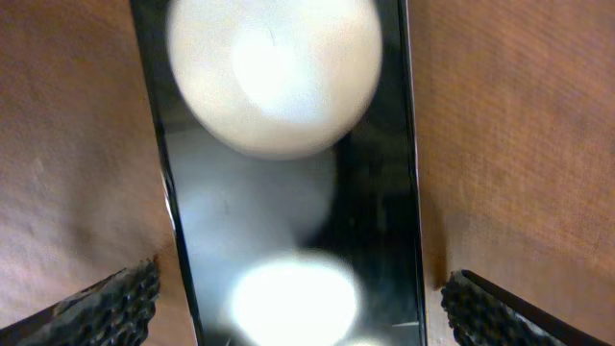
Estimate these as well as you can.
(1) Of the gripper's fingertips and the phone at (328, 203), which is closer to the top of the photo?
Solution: The phone at (328, 203).
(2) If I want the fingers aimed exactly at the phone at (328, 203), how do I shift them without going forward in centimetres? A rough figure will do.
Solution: Right by 1 cm, up by 3 cm.
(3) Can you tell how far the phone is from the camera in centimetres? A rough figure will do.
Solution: About 9 cm.
